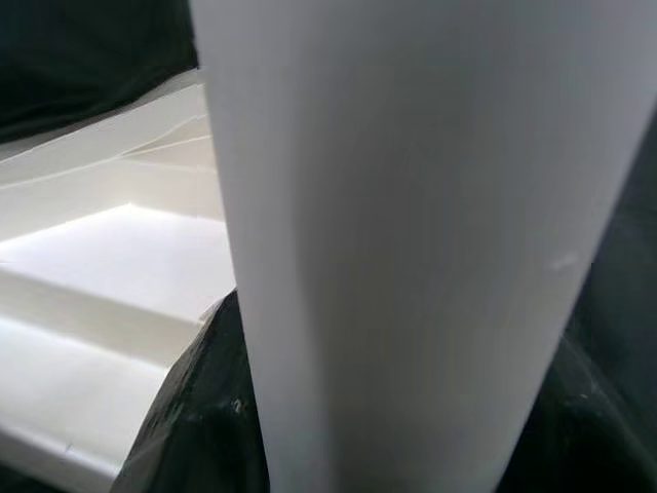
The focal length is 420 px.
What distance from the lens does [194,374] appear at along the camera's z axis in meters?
0.060

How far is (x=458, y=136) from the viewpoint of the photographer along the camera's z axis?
0.164 feet

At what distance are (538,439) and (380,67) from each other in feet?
0.177

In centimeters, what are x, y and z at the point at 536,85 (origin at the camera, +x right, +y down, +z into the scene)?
(2.4, -1.8, 4.8)

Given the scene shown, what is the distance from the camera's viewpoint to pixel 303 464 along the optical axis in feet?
0.202

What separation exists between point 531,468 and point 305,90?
5.9 cm

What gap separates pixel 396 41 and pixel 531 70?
1.6cm

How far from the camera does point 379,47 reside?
47mm

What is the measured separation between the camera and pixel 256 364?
0.061 meters

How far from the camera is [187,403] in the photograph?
0.058 m

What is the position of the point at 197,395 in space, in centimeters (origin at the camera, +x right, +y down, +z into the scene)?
(-1.8, 2.2, 5.8)

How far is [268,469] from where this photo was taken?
0.063 m

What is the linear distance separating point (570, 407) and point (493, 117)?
4.0 cm

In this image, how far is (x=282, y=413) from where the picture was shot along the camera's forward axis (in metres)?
0.061

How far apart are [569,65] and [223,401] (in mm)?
60

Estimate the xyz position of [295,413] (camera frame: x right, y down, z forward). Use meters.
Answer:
(-0.005, 0.025, 0.060)

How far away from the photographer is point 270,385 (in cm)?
6.1
